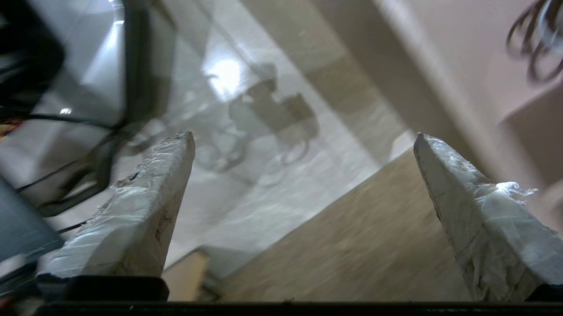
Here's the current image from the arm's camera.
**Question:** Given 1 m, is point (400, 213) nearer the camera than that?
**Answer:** Yes.

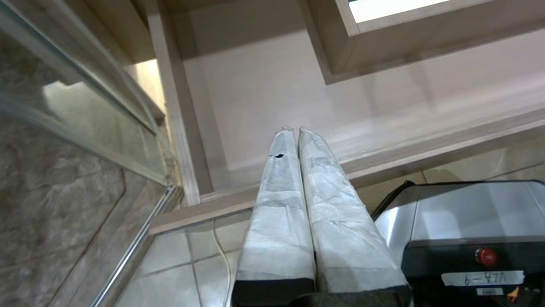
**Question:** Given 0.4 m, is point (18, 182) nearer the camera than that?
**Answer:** No.

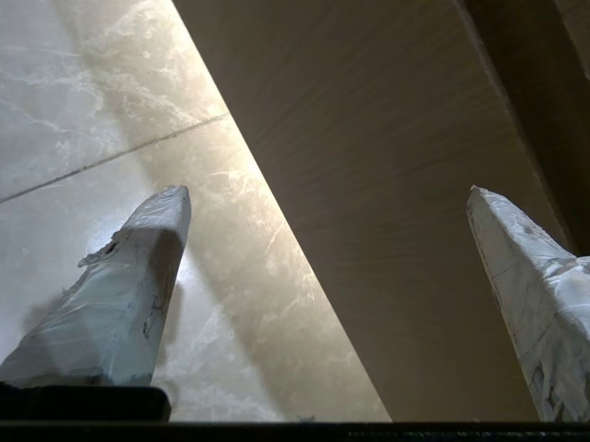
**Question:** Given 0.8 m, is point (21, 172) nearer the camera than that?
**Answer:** Yes.

